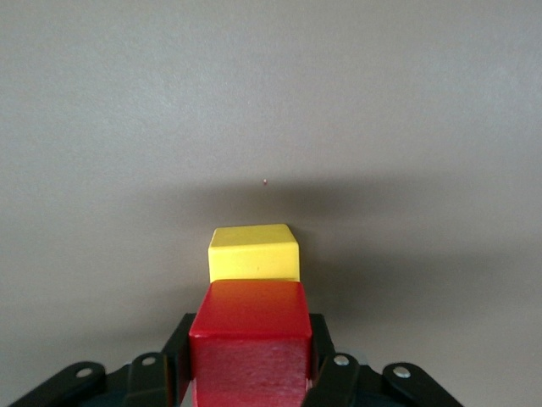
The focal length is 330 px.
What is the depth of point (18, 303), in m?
0.22
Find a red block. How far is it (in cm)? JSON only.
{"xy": [250, 344], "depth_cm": 12.9}
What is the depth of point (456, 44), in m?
0.21
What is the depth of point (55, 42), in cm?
19.1
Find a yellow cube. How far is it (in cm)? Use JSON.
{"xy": [253, 253], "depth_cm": 17.5}
